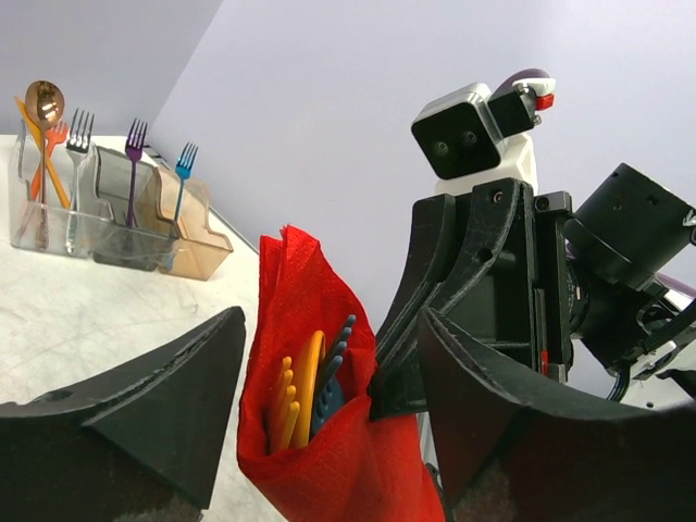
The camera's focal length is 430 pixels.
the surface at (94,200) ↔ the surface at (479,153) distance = 47.0 cm.
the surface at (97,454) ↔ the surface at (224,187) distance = 80.2 cm.
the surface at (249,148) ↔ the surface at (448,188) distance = 61.0 cm.
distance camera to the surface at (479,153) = 23.0 cm.
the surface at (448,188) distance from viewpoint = 25.0 cm.
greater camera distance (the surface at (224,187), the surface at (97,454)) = The surface at (224,187).
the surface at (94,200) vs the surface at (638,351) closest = The surface at (638,351).
